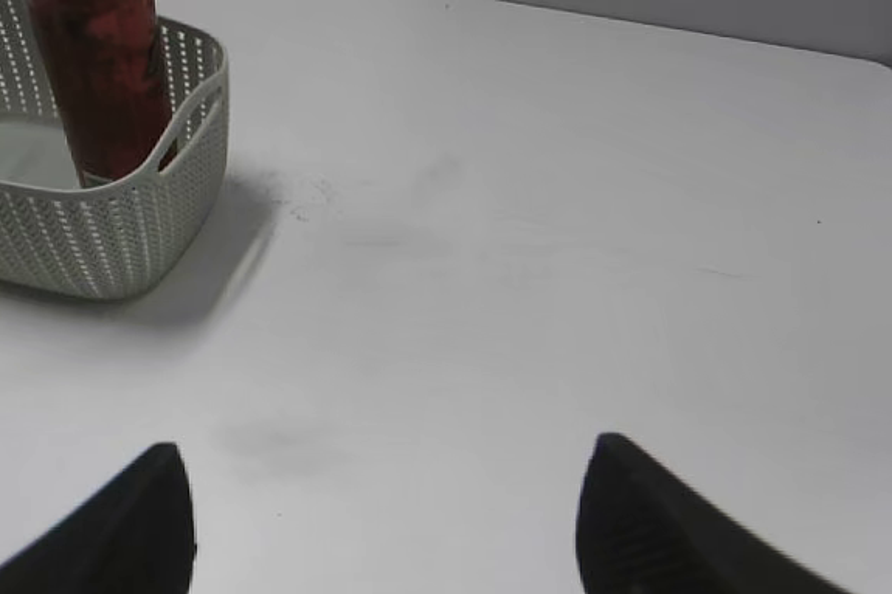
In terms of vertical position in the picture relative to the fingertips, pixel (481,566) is further down.
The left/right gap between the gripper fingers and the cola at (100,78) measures 131 millimetres to the left.
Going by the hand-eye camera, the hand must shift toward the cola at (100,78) up.
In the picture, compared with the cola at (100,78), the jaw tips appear lower.
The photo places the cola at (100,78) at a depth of 360 millimetres.
